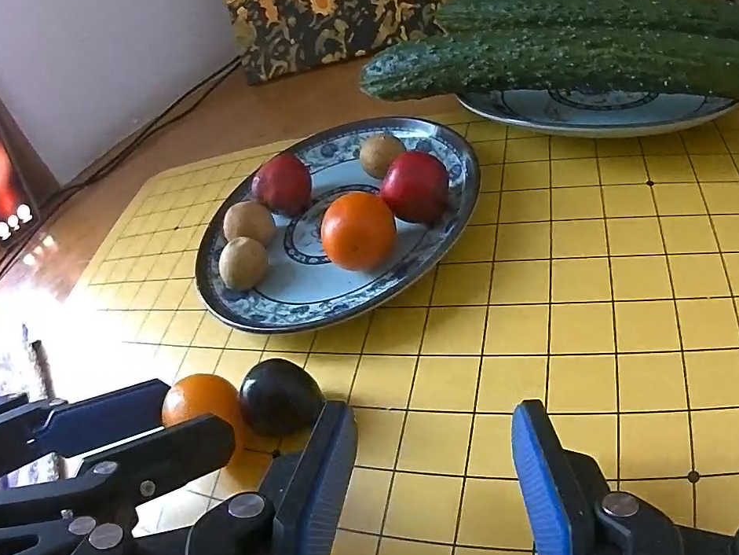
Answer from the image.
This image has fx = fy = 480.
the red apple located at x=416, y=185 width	28 mm
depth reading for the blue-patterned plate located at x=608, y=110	235 mm
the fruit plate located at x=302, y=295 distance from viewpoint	206 mm
